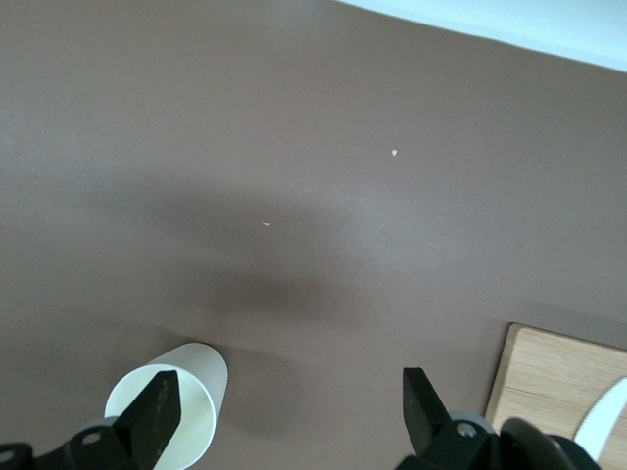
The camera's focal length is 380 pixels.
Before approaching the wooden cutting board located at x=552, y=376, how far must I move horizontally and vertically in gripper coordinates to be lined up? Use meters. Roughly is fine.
To center the wooden cutting board located at x=552, y=376 on the tool axis, the gripper moves 0.21 meters to the right and 0.07 meters down.

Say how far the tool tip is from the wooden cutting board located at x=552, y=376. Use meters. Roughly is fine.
The distance from the fingertips to the wooden cutting board located at x=552, y=376 is 0.26 meters.

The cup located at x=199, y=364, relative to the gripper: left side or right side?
The cup located at x=199, y=364 is positioned to the gripper's left.

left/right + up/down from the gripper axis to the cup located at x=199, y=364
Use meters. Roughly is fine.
The alignment correction needed for the cup located at x=199, y=364 in the gripper frame is 0.07 meters to the left and 0.05 meters down.

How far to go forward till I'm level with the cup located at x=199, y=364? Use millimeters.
The along-axis distance from the fingertips to the cup located at x=199, y=364 works out to 112 millimeters.

